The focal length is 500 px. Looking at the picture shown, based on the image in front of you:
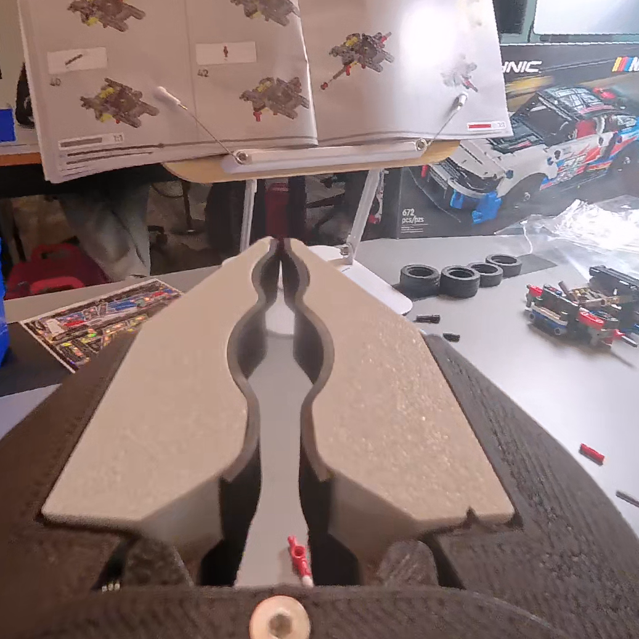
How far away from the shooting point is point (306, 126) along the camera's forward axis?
452 mm

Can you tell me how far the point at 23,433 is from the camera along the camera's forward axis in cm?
7.3

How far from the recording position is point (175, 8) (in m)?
0.417

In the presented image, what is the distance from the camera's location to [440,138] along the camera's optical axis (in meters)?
0.525

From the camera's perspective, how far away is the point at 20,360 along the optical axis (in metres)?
0.433

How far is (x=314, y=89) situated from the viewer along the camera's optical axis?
464 mm

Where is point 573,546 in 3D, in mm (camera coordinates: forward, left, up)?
(66, -31, -28)

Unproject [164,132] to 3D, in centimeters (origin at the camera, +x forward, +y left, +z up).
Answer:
(42.4, 14.0, 16.9)

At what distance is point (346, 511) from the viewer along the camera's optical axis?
7.2 cm

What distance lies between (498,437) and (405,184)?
673 millimetres

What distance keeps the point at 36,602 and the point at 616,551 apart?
0.227 ft

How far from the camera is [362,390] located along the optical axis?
0.086 meters

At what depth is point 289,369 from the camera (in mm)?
437

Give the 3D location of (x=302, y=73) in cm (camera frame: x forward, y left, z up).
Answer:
(44.8, 1.8, 23.2)
